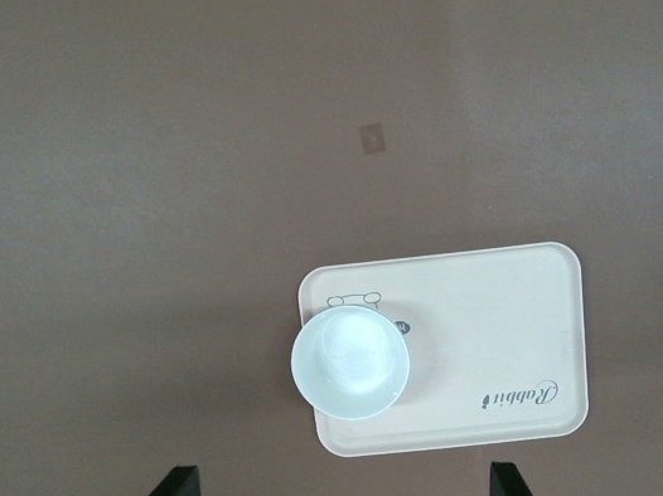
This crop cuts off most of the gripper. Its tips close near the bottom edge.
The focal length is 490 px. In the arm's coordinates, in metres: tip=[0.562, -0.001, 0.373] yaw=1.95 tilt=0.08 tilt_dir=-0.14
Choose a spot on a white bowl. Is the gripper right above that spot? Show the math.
White bowl: at (351, 364)
Where the gripper would land: (382, 291)
Error right in the image ≈ -0.035 m
Error up in the image ≈ -0.077 m
Image right, in the arm's axes = (cos(yaw), sin(yaw)) = (cos(1.95), sin(1.95)) = (-0.370, 0.929)
Image up, in the arm's axes = (-sin(yaw), cos(yaw)) = (-0.929, -0.370)
Move = error right × image right + error up × image up = -0.035 × (-0.370, 0.929) + (-0.077) × (-0.929, -0.370) = (0.084, -0.004) m
New position = tip + move = (0.562, -0.001) + (0.084, -0.004) = (0.646, -0.005) m
Distance to move = √(0.084² + (-0.004)²) = 0.084 m
Lined up (within 0.02 m)? 0.084 ≥ 0.02, so no
